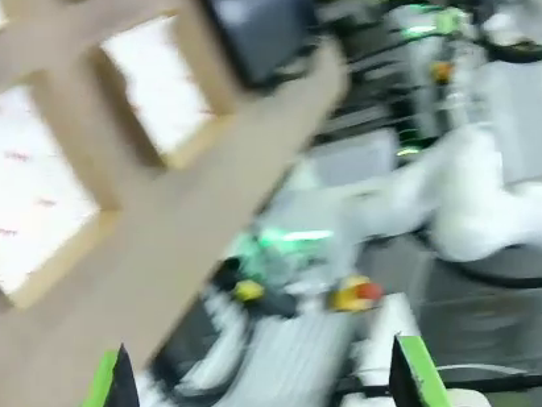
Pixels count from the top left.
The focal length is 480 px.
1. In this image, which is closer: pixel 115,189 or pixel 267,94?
That's pixel 115,189.
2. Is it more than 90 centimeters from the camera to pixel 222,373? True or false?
False
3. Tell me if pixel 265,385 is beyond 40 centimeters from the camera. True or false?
True
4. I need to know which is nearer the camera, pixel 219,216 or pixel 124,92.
Pixel 124,92, by the look of it.
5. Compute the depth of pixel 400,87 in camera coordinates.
About 226.9 centimeters from the camera.
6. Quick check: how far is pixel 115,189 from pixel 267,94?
They're about 28.7 centimeters apart.
